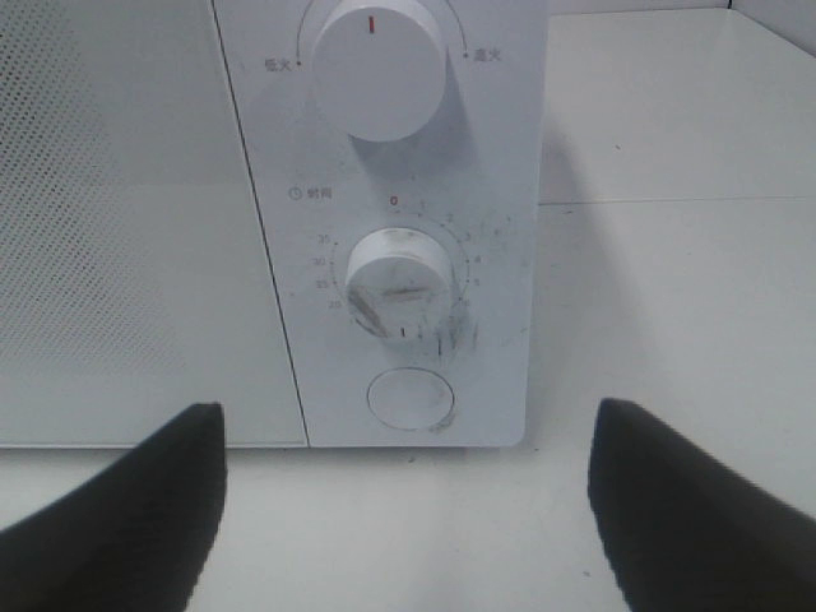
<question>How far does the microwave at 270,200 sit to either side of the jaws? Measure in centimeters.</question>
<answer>left by 4.3 centimeters</answer>
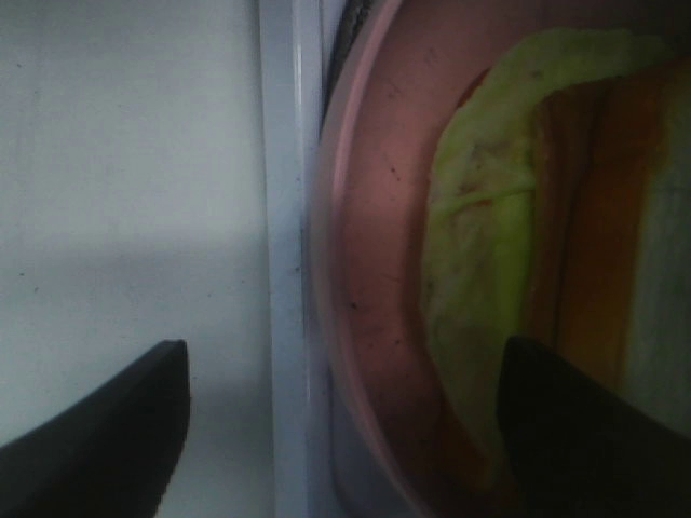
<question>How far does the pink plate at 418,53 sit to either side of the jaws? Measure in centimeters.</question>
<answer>right by 2.2 centimeters</answer>
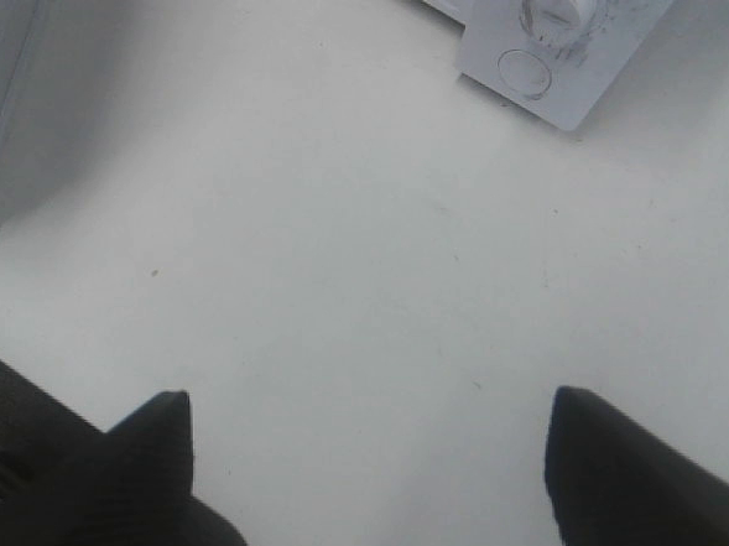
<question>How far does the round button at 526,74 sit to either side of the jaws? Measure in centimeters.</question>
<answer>right by 10.4 centimeters</answer>
